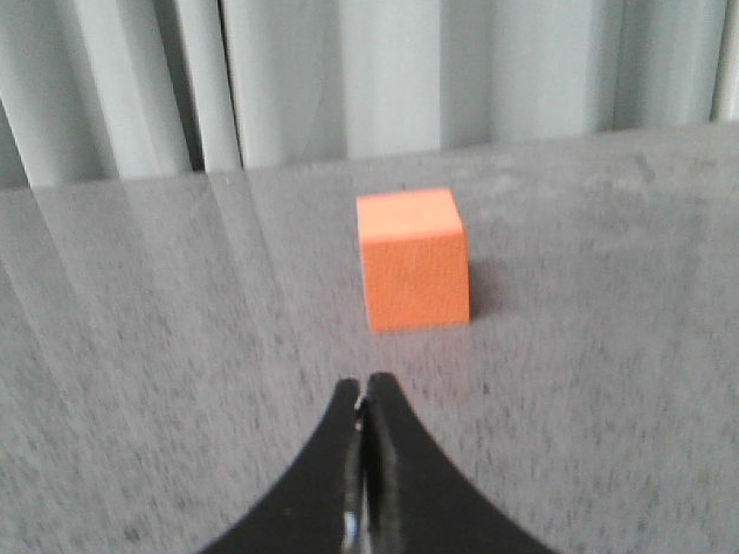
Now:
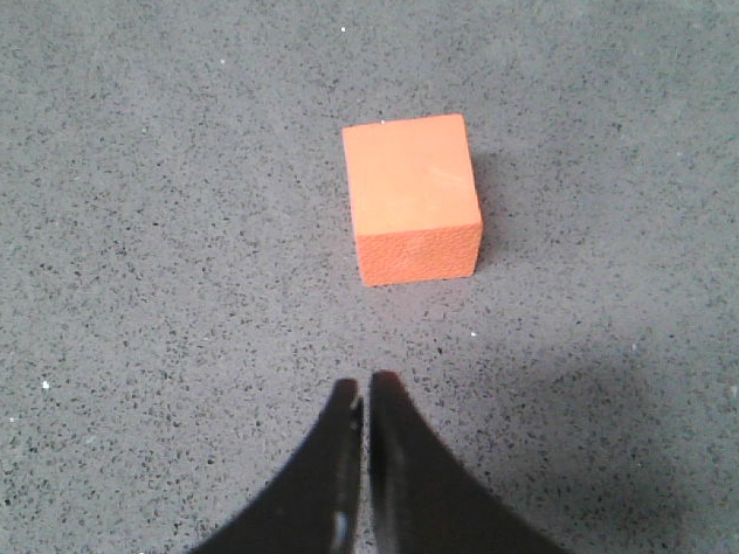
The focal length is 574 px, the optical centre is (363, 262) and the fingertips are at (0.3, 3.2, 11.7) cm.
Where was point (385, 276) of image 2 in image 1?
[389, 314]
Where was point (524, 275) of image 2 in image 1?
[517, 320]
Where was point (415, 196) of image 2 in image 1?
[410, 224]
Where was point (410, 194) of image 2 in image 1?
[407, 223]
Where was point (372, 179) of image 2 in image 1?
[377, 218]
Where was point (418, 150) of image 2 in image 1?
[414, 205]
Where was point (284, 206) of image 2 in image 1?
[306, 290]
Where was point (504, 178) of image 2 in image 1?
[496, 272]
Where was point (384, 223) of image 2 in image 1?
[384, 236]
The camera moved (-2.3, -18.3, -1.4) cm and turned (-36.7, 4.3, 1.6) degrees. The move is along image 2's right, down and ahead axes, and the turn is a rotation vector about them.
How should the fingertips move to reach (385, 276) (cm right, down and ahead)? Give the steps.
Match in image 1: (389, 314)
Lens distortion: small
With the camera's turn undone = (389, 314) rotated by (36.7, -4.3, -1.6) degrees = (341, -90)
Disparity in y = -90 − 276 = -366 px
Pixels from centre = -90 − 262 = -352 px
Depth = (focal length × move down − pixels from centre × move ahead) / disparity = (574 × (-18.3) − (-352) × (-1.4)) / (-366) = (-10504.2 − 492.8) / (-366) = -10997 / (-366) = 30.0 cm
Right of the camera = (x − centre x) × depth / focal length = (385 − 363) × 30.0 / 574 = 1.1 cm
Down from the camera = (y − centre y) × depth / focal length = (276 − 262) × 30.0 / 574 = 0.7 cm
Offset = (right, down, depth) − fingertips = (1.1, 0.7, 30.0) − (0.3, 3.2, 11.7) = (0.8, -2.5, 18.3) cm
Would the fingertips close on that exact spot? no
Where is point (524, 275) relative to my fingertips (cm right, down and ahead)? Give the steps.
Match in image 1: (517, 320)
Lens distortion: small
With the camera's turn undone = (517, 320) rotated by (36.7, -4.3, -1.6) degrees = (487, -84)
Disparity in y = -84 − 275 = -359 px
Pixels from centre = -84 − 262 = -346 px
Depth = (focal length × move down − pixels from centre × move ahead) / disparity = (574 × (-18.3) − (-346) × (-1.4)) / (-359) = (-10504.2 − 484.4) / (-359) = -10988.6 / (-359) = 30.6 cm
Right of the camera = (x − centre x) × depth / focal length = (524 − 363) × 30.6 / 574 = 8.6 cm
Down from the camera = (y − centre y) × depth / focal length = (275 − 262) × 30.6 / 574 = 0.7 cm
Offset = (right, down, depth) − fingertips = (8.6, 0.7, 30.6) − (0.3, 3.2, 11.7) = (8.3, -2.5, 18.9) cm
Would the fingertips close on that exact spot? no
